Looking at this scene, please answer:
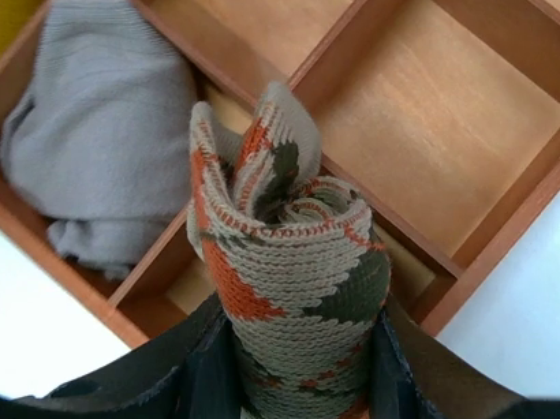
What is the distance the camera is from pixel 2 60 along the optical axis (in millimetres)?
193

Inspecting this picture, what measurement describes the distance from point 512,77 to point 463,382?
0.530 ft

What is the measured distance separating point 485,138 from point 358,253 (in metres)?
0.128

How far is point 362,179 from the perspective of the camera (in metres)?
0.210

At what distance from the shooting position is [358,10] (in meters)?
0.179

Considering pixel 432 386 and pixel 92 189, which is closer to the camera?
pixel 432 386

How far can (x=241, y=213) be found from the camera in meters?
0.103

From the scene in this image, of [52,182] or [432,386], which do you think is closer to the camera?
[432,386]

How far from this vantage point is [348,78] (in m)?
0.211

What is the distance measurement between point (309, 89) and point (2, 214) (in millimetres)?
111

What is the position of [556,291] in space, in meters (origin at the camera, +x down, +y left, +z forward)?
(0.033, -0.111, 0.203)

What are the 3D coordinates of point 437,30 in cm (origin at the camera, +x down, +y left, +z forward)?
(-7.1, -6.3, 21.0)

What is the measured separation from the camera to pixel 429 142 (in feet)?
0.680

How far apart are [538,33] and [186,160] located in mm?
131

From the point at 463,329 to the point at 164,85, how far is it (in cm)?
14.7

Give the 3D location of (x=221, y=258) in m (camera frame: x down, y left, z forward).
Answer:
(0.009, 0.010, 0.099)

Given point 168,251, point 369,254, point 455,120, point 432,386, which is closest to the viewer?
point 432,386

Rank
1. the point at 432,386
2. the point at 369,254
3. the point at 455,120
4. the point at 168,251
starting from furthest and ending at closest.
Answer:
1. the point at 455,120
2. the point at 168,251
3. the point at 369,254
4. the point at 432,386

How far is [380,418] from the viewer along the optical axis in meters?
0.093

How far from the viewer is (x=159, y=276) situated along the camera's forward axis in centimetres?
19.4

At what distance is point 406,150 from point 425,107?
0.019 meters

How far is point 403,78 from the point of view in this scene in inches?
8.30

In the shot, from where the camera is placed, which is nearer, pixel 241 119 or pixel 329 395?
pixel 329 395
